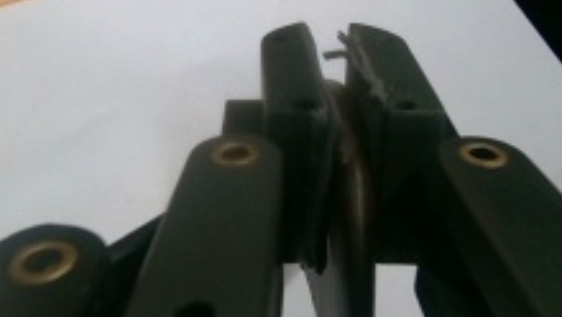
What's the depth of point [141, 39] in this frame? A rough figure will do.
33 cm.
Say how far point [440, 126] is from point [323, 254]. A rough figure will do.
3 cm.
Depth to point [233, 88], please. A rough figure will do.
35 cm.
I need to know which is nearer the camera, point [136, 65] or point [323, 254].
Point [323, 254].
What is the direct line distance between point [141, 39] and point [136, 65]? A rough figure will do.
2 cm.
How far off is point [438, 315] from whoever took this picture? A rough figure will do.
8 cm.
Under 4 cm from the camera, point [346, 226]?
No.
